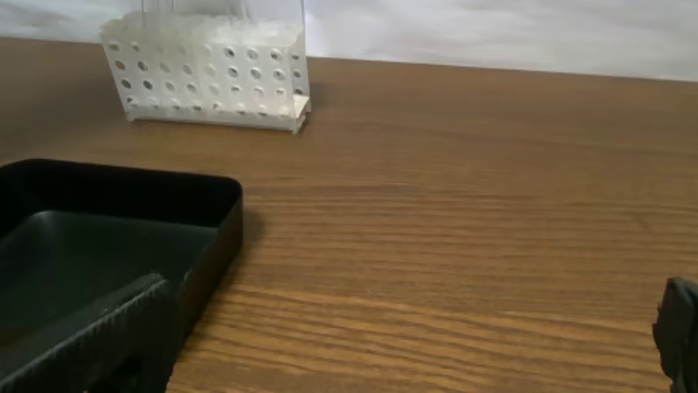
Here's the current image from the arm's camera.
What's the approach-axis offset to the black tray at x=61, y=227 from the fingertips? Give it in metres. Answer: 0.21 metres
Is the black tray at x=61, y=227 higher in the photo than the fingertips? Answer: yes
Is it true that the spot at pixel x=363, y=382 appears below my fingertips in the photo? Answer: yes
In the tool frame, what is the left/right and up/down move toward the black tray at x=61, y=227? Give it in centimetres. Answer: left: 26 centimetres and down: 14 centimetres
